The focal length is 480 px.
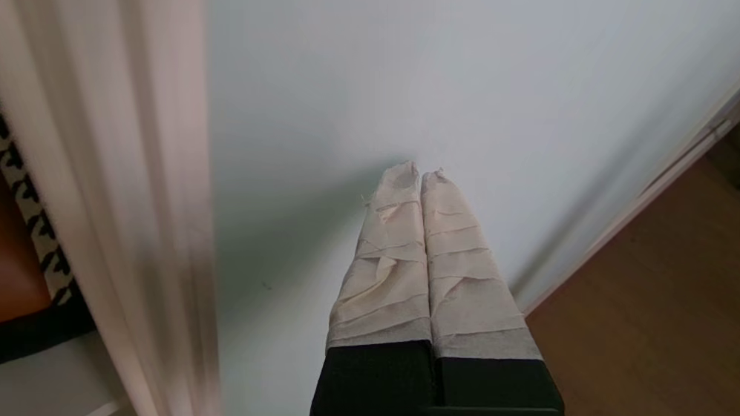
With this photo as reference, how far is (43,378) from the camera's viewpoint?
0.332 meters

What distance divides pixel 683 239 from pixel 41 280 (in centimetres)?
162.4

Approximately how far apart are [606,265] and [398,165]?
132.0 centimetres

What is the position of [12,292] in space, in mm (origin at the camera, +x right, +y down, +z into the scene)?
(-198, 47, 263)

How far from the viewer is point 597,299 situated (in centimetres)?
123.3

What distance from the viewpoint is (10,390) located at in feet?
1.059

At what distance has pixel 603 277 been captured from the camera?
50.60 inches

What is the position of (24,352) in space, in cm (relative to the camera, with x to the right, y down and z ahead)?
(-22.3, 9.3, 30.6)

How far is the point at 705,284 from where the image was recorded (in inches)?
52.51

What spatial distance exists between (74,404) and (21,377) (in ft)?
0.137

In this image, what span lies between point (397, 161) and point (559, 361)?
3.521ft

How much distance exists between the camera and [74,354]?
347 mm

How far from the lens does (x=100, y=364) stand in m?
0.348

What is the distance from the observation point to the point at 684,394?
1.094 m

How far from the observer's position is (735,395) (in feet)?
3.661

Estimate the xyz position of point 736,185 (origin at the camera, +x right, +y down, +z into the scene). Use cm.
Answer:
(128.8, -7.8, 167.8)

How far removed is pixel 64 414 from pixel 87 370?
0.102 feet

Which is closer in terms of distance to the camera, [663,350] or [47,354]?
[47,354]

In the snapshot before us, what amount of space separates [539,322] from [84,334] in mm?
1027
